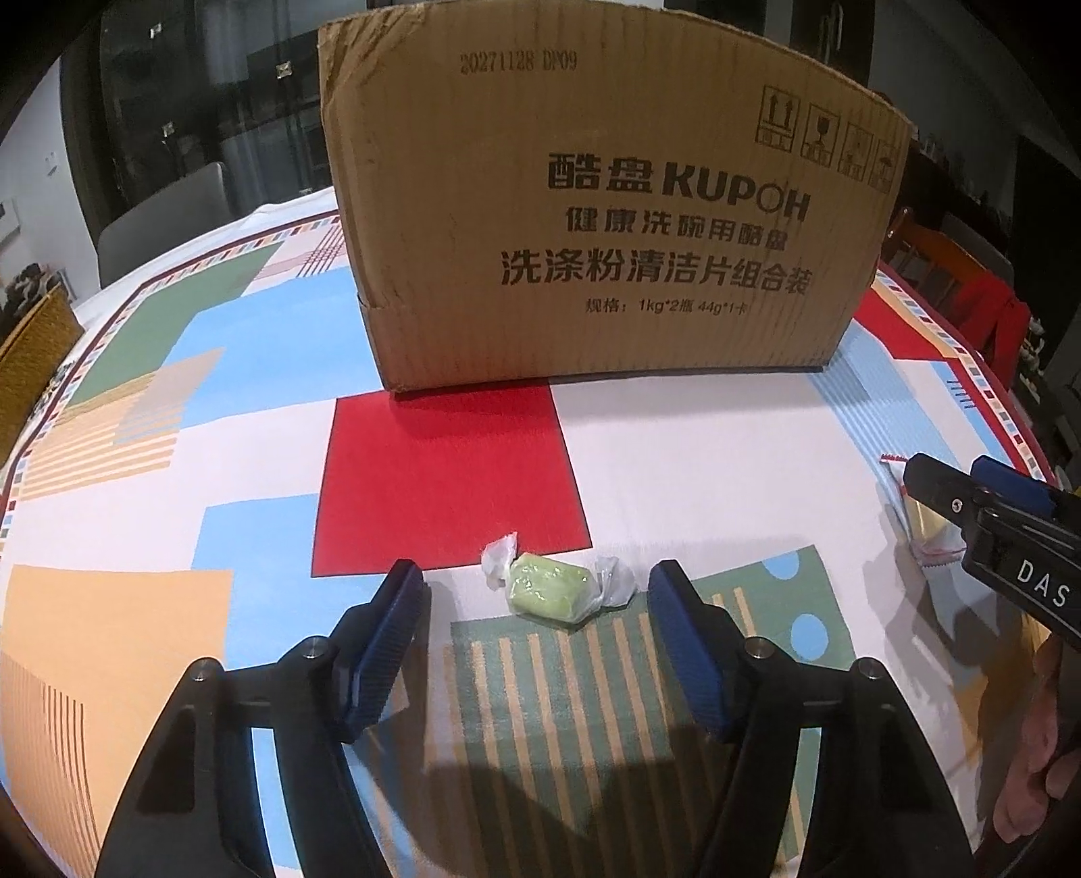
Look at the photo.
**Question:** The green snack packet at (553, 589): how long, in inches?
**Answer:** 1.1 inches

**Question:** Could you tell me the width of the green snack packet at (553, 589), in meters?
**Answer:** 0.017 meters

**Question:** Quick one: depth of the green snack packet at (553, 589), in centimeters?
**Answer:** 11.6 centimeters

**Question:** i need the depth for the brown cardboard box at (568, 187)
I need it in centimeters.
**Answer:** 10.9 centimeters

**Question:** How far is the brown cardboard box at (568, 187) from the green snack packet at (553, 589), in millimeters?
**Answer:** 123 millimeters

